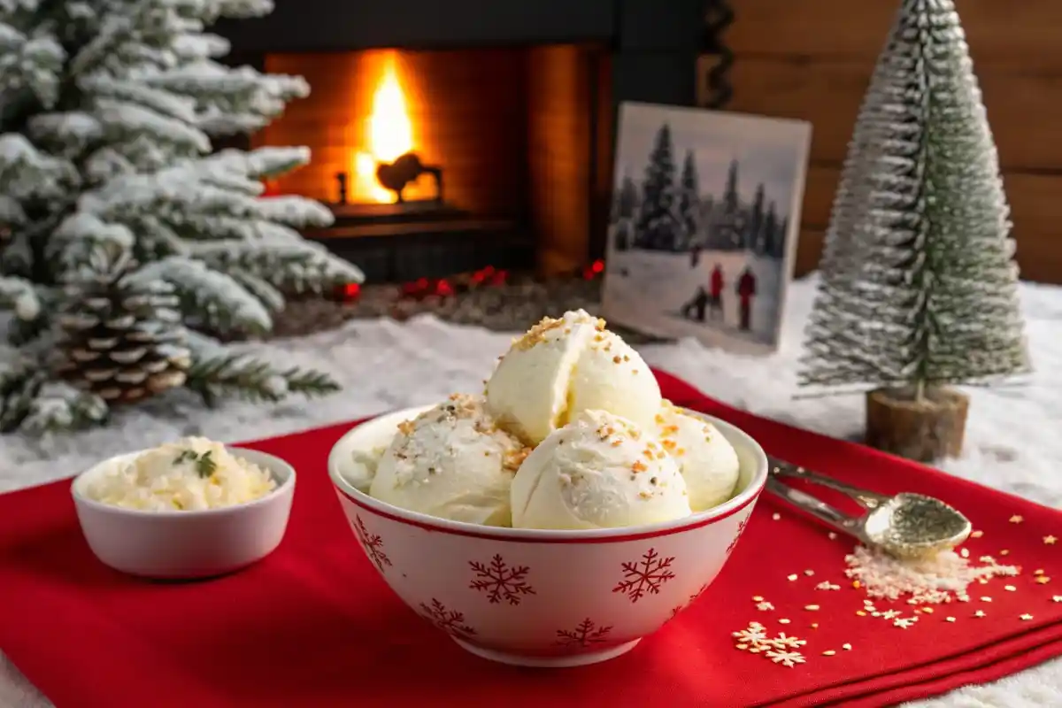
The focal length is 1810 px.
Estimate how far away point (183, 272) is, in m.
0.96
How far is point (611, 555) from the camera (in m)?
0.57
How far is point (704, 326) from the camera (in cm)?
111.9
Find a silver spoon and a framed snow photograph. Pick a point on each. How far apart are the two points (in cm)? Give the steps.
Silver spoon: at (881, 515), depth: about 70.5 cm
Framed snow photograph: at (704, 224), depth: about 112.2 cm
Difference in the image plane: about 14.6 cm
Depth difference = 112.2 - 70.5 = 41.7 cm
Distance = sqrt(difference in the image plane^2 + depth difference^2) = sqrt(14.6^2 + 41.7^2) = 44.2 cm
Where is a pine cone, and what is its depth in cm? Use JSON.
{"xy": [121, 333], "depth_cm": 93.1}
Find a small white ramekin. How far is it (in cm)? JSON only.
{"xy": [186, 527], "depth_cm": 66.5}
